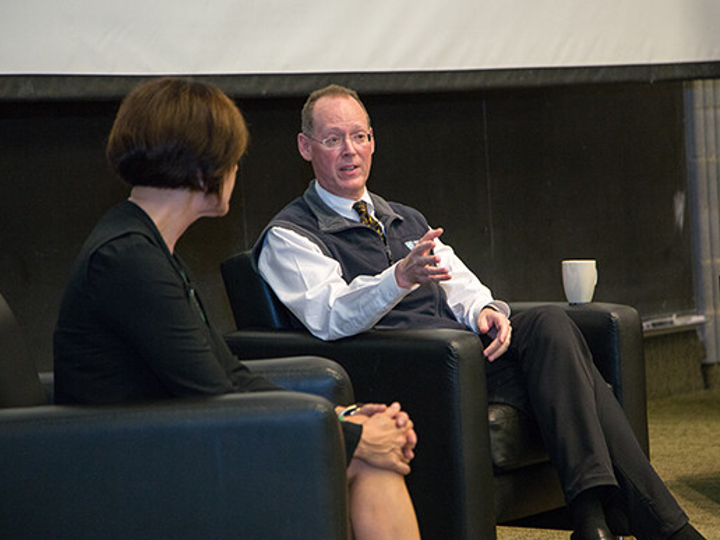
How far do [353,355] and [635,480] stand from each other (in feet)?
2.20

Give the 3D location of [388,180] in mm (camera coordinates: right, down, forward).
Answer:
(109, -340, 8514)

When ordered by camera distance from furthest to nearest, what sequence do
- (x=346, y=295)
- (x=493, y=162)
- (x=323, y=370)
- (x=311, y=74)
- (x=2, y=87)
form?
(x=493, y=162) → (x=311, y=74) → (x=2, y=87) → (x=346, y=295) → (x=323, y=370)

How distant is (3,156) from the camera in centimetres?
669

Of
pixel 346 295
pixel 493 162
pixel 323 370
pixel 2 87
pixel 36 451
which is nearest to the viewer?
pixel 36 451

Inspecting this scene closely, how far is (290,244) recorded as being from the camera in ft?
17.5

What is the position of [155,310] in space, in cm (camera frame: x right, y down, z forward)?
(-31, 6, 339)

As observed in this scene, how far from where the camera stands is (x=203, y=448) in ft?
10.8

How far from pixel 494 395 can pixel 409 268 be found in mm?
490

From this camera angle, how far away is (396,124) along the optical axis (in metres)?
8.56

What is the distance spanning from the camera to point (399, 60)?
24.2 ft

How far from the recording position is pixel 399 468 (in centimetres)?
384

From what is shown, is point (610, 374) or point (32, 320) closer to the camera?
point (610, 374)

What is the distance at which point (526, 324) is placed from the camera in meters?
5.29

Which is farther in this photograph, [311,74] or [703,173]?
[703,173]

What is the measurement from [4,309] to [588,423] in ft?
4.41

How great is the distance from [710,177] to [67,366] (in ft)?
23.2

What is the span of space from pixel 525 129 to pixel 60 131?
291 cm

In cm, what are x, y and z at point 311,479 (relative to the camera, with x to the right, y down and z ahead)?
(-7, 31, 329)

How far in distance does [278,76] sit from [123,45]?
721 millimetres

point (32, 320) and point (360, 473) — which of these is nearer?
point (360, 473)

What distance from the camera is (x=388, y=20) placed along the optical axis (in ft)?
24.1

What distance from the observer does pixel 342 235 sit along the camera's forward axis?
558 cm
